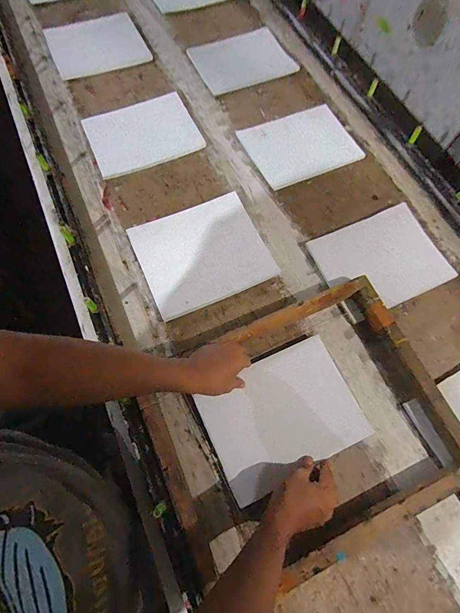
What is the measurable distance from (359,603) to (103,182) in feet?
3.120

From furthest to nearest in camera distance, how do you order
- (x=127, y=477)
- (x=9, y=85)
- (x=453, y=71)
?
(x=453, y=71) > (x=9, y=85) > (x=127, y=477)

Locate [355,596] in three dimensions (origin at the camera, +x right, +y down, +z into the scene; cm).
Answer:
(19.7, 45.4, 51.8)

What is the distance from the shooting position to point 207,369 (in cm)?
51.9

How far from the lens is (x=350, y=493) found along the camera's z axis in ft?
1.894

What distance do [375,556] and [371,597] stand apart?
55 millimetres

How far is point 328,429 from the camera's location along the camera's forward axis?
586mm

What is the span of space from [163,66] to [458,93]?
0.860 meters

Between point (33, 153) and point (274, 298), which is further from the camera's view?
point (33, 153)

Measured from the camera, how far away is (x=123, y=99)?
880 millimetres

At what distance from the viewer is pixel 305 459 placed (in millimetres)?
577

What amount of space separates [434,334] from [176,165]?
703 mm

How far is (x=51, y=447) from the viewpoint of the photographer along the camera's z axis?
0.446 metres

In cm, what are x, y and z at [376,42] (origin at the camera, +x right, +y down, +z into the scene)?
(50.6, -90.9, 114.0)

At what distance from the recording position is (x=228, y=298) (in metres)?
0.705

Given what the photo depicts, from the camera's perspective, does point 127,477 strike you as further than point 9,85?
No

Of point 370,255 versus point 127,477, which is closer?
point 127,477

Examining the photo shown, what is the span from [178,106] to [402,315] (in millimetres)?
756

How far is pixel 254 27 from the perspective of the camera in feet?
3.251

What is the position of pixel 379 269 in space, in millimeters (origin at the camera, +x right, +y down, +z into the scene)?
(331, -83, 730)

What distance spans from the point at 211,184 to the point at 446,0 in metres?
0.869

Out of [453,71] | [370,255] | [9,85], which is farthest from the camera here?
[453,71]

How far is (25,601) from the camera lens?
272 mm
